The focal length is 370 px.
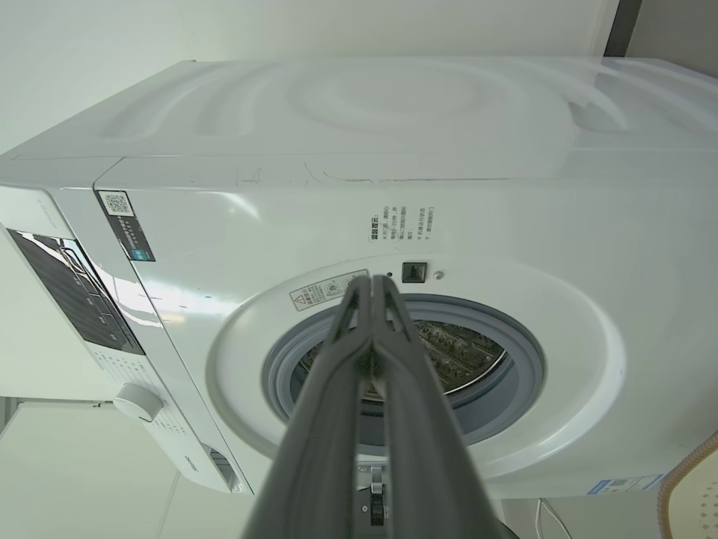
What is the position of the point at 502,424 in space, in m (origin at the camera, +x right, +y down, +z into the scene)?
(0.202, 0.217, 0.513)

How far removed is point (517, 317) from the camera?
0.374m

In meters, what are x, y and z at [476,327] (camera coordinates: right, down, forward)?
(0.120, 0.059, 0.377)

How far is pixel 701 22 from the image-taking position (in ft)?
1.759

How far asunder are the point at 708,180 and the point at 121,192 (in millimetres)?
433

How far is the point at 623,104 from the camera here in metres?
0.406

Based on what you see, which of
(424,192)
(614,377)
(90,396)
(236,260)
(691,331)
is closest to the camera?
(424,192)

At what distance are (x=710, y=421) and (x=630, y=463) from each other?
0.443 ft

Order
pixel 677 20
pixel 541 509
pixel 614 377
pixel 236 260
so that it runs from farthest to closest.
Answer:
pixel 541 509, pixel 677 20, pixel 614 377, pixel 236 260

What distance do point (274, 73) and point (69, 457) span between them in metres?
1.444

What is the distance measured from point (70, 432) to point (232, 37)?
4.711 feet

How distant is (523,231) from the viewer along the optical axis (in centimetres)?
28.3

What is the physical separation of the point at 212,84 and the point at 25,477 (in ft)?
4.834

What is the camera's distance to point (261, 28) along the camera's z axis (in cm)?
70.8

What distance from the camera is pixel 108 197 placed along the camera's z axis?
0.899ft

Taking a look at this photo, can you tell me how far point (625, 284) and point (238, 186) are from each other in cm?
33.3

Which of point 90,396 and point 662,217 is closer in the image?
point 662,217

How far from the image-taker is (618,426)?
47.5 cm

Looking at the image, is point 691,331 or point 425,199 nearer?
point 425,199

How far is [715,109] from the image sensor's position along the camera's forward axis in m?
0.393

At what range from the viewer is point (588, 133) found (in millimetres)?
327

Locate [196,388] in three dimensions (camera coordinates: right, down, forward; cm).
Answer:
(-19.0, 13.8, 43.5)

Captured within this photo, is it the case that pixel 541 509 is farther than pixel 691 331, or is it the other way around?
pixel 541 509
